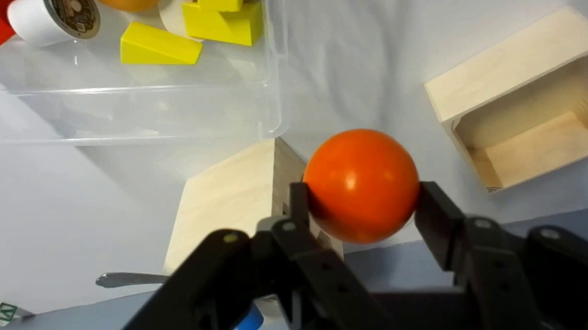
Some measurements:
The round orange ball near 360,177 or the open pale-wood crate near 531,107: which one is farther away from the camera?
The open pale-wood crate is the farther one.

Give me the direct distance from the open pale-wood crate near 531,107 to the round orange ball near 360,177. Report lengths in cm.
About 33.5cm.

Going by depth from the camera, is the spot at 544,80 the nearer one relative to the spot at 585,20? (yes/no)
No.

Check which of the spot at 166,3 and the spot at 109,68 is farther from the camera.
The spot at 109,68 is farther.

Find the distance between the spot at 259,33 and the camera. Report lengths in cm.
It's roughly 32.1cm from the lens.

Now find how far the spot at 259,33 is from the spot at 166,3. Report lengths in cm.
Roughly 7.9cm.

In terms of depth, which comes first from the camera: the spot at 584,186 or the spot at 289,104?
The spot at 289,104 is closest.

